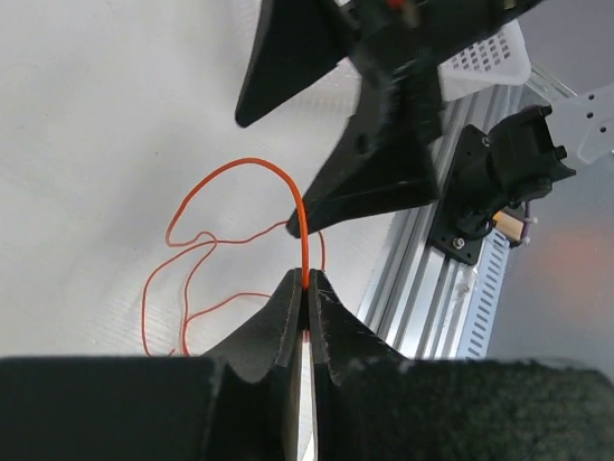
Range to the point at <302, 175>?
roughly 19.1 inches
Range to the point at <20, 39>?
roughly 16.2 inches
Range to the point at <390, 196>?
roughly 8.4 inches
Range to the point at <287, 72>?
roughly 10.0 inches
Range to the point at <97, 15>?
roughly 17.7 inches
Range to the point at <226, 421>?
roughly 1.7 inches
